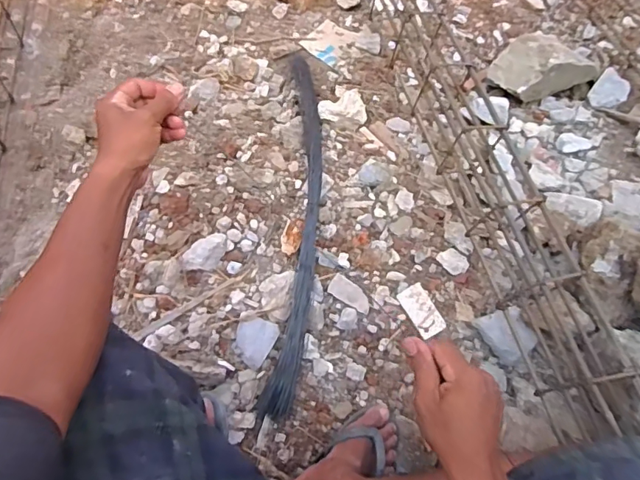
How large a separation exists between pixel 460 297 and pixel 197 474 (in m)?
0.606

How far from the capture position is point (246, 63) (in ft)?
3.839

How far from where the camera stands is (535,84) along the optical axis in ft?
3.704

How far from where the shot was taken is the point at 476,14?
1310 millimetres

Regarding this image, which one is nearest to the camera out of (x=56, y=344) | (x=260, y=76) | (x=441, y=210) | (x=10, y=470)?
(x=10, y=470)

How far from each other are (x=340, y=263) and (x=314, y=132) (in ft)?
0.952

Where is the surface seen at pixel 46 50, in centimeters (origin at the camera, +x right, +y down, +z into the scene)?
(-73.0, -50.5, 126.5)

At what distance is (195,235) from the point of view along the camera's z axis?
927 mm

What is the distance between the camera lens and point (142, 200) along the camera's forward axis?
952 millimetres

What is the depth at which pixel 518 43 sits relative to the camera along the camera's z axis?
45.93 inches

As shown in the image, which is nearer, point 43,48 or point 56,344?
point 56,344

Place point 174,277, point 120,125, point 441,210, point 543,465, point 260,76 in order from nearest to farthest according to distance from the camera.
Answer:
point 120,125 < point 543,465 < point 174,277 < point 441,210 < point 260,76

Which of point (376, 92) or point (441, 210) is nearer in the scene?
point (441, 210)

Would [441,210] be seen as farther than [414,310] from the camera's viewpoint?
Yes

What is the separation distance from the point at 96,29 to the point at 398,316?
106.6cm

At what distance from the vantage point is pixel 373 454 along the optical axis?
2.517 feet

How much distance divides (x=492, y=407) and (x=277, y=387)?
456mm

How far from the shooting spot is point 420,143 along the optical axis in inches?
42.50

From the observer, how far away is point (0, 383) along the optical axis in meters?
0.368

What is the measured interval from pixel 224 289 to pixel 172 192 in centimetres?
22.7

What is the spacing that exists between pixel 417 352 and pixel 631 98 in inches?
43.54

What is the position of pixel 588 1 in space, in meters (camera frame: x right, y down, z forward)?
(0.725, -0.646, 1.339)

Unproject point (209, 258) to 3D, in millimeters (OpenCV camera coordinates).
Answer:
(-209, 34, 908)
